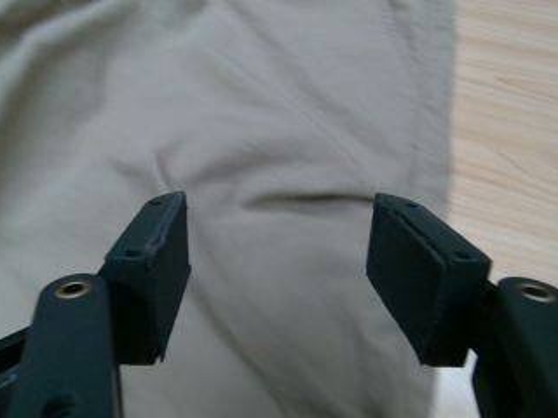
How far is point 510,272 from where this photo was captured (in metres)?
0.159

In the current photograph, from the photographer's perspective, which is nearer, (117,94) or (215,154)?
(215,154)

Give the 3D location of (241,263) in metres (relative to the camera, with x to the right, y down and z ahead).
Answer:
(-0.016, 0.023, 0.157)

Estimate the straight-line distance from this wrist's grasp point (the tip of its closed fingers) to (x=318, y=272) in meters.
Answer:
0.050

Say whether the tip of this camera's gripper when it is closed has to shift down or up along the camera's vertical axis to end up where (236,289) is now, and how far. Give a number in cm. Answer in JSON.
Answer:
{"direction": "down", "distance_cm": 2.6}

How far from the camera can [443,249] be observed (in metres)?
0.077

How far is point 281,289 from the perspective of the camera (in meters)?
0.151

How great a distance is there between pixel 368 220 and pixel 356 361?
2.43 inches

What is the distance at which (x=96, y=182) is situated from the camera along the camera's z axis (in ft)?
0.581

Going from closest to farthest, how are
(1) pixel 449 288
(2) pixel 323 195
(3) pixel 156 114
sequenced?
(1) pixel 449 288 → (2) pixel 323 195 → (3) pixel 156 114

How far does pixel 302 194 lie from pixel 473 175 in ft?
0.271

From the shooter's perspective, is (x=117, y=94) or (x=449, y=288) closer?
(x=449, y=288)

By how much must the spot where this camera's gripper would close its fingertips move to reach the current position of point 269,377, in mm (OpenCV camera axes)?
(-3, 53, 20)

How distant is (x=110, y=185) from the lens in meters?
0.176

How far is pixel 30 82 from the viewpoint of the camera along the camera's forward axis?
8.18 inches

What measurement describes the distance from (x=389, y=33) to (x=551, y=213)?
5.96 inches

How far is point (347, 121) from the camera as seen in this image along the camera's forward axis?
0.209m

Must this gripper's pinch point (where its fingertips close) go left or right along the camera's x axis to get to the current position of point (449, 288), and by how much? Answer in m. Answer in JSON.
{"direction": "right", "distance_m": 0.033}

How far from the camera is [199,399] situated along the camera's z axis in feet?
0.420

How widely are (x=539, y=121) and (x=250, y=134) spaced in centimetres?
15.3

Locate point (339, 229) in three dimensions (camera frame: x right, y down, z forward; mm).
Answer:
(26, 9, 168)

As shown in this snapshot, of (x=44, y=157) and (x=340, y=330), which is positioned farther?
(x=44, y=157)

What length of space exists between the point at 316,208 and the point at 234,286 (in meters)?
0.052

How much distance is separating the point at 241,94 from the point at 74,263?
5.06 inches

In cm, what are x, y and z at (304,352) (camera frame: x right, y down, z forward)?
(0.9, 5.2, 13.8)

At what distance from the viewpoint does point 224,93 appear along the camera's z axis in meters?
0.220

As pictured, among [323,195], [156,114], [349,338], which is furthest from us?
[156,114]
